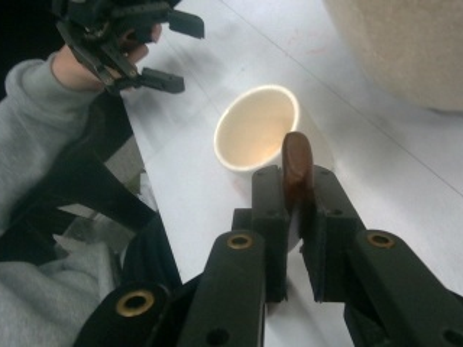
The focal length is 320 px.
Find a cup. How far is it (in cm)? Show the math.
Pixel: (264, 114)
Endpoints: (215, 133), (316, 125)
Apparent span = √((316 - 215)² + (133 - 125)²) = 101 px
True span ≈ 6.7 cm
Distance from the camera = focal length · true span / apparent span = 320 · 6.7 / 101 = 21.2 cm
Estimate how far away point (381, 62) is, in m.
0.177
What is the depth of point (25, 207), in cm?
46.2
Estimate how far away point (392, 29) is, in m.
0.146
